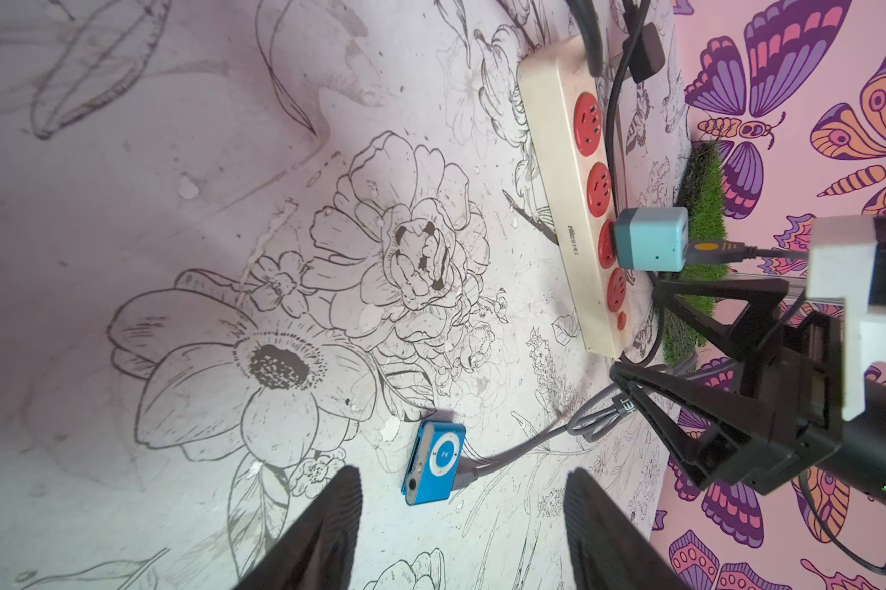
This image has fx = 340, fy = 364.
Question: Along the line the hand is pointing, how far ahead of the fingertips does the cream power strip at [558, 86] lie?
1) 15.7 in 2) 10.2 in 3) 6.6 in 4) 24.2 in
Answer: 3) 6.6 in

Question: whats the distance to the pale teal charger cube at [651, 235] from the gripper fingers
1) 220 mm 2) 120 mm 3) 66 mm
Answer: 1) 220 mm

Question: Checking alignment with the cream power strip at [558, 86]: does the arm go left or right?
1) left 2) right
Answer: 2) right

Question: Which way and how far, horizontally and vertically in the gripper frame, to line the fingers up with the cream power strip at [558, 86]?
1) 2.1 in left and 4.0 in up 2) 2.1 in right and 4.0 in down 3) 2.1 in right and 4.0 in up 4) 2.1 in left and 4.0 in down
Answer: 3) 2.1 in right and 4.0 in up

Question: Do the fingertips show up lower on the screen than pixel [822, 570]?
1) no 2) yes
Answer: 1) no

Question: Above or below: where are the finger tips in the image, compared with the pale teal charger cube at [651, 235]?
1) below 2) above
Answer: 1) below

